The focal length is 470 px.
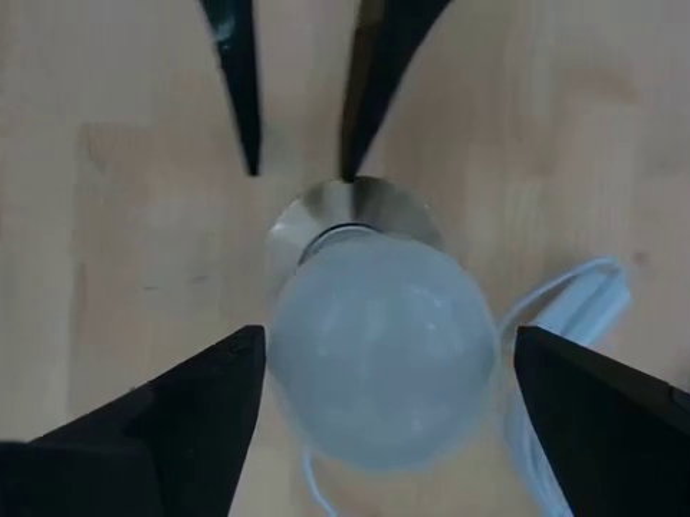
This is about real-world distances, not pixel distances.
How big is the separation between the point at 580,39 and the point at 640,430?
0.245m

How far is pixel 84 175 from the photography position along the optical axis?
26.2 centimetres

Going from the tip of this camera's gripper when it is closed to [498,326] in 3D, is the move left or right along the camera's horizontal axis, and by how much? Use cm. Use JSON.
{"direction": "right", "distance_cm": 7.1}

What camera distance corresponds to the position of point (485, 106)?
252 mm

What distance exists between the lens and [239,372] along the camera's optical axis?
0.288 ft

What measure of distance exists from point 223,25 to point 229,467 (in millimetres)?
113

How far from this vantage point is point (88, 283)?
26.2 centimetres

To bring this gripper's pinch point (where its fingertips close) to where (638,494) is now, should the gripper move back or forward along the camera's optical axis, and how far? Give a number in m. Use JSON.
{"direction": "back", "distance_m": 0.041}

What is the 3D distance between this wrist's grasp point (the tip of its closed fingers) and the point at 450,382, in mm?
17

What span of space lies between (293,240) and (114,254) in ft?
0.333

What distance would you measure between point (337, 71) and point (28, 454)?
0.248m

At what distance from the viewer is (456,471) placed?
25.3cm

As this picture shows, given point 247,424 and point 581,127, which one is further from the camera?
point 581,127

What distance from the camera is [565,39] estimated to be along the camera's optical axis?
0.819 feet

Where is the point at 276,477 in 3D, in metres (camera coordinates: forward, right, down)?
(0.257, -0.038, 0.121)

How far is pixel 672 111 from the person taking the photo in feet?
0.811

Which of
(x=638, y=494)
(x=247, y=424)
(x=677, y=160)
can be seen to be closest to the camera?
(x=638, y=494)

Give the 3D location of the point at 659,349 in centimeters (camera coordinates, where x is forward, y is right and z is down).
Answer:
(24.8, 16.8, 4.9)

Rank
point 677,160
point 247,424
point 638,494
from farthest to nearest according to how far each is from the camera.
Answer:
point 677,160 → point 247,424 → point 638,494

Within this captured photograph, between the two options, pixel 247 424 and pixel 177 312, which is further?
pixel 177 312

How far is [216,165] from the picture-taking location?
0.258m

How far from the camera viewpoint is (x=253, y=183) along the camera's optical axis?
0.845 feet

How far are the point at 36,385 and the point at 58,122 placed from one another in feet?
0.489

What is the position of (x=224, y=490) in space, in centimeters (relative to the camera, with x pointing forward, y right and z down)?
(8.3, -2.2, 4.2)

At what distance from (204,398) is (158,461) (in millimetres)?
14

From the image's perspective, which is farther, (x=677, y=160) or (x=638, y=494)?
(x=677, y=160)

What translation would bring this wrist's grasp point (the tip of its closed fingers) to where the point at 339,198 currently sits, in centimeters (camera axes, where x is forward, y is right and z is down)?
(14.5, -1.4, -5.1)
